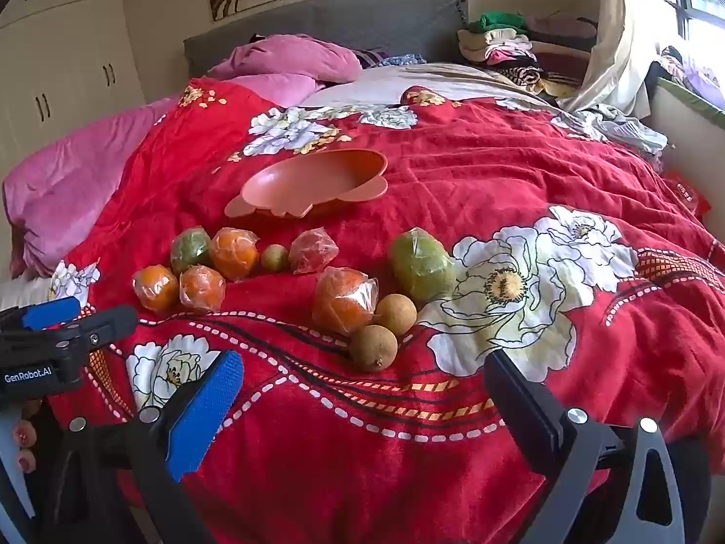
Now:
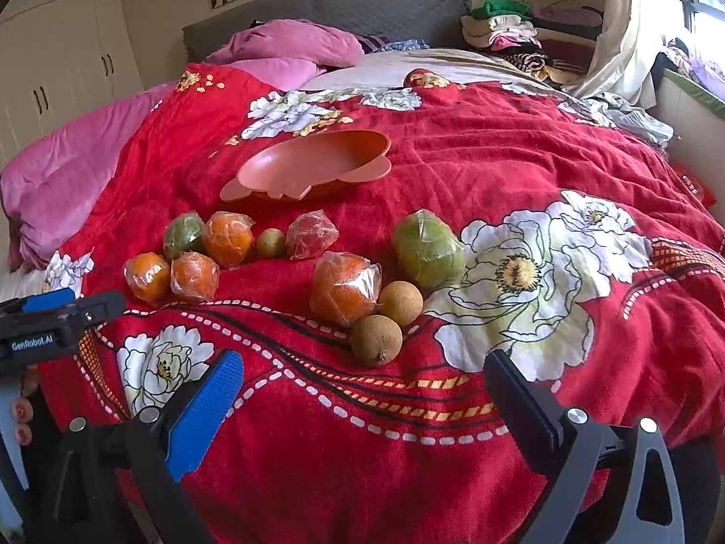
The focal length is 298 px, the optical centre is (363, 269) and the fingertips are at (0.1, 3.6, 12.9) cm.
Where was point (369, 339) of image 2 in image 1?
[367, 347]
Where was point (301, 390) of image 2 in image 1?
[305, 393]
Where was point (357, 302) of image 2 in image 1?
[356, 313]
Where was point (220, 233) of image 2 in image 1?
[227, 248]
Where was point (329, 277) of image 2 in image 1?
[330, 290]
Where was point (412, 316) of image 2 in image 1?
[407, 326]
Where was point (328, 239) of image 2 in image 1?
[328, 255]
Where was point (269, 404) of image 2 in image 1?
[275, 407]
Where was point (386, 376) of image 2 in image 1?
[383, 381]
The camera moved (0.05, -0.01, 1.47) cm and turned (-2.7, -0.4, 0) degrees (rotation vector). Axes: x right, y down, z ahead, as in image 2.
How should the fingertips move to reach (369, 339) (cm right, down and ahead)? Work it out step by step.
In image 1: (367, 347)
Lens distortion: small
With the camera's turn undone = (367, 347) rotated by (2.7, 0.4, 0) degrees = (369, 332)
Parallax in y = 332 − 339 = -7 px, too small to triangulate
Estimated depth ≈ 14.4 cm
Right of the camera = (x − centre x) × depth ÷ focal length = (369 − 363) × 14.4 ÷ 298 = 0.3 cm
Down from the camera = (y − centre y) × depth ÷ focal length = (339 − 269) × 14.4 ÷ 298 = 3.4 cm
From the fingertips = (right, down, depth) − fingertips = (0.3, 3.4, 14.4) − (0.1, 3.6, 12.9) = (0.2, -0.2, 1.5) cm
If I closed now, would that point be between the fingertips? maybe
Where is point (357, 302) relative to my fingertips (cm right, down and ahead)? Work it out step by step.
In image 1: (356, 313)
Lens distortion: small
With the camera's turn undone = (356, 313) rotated by (2.7, 0.4, 0) degrees = (358, 299)
Parallax in y = 299 − 302 = -3 px, too small to triangulate
Estimated depth ≈ 15.5 cm
Right of the camera = (x − centre x) × depth ÷ focal length = (357 − 363) × 15.5 ÷ 298 = -0.3 cm
Down from the camera = (y − centre y) × depth ÷ focal length = (302 − 269) × 15.5 ÷ 298 = 1.7 cm
From the fingertips = (right, down, depth) − fingertips = (-0.3, 1.7, 15.5) − (0.1, 3.6, 12.9) = (-0.4, -1.9, 2.6) cm
If I closed now, would that point be between the fingertips? no
